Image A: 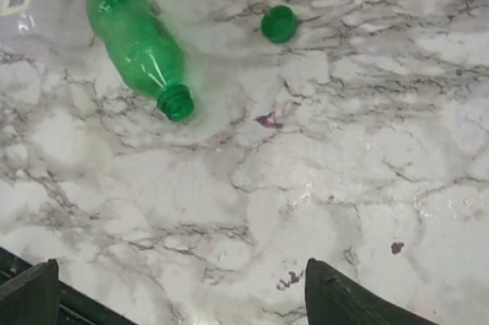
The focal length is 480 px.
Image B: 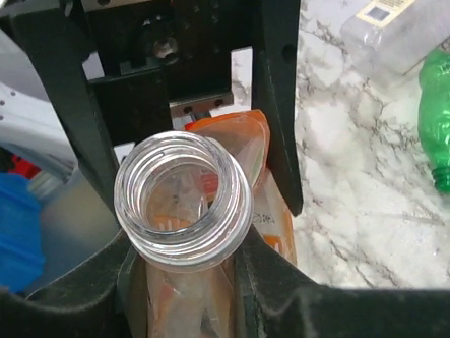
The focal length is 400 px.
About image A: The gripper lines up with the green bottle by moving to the left.
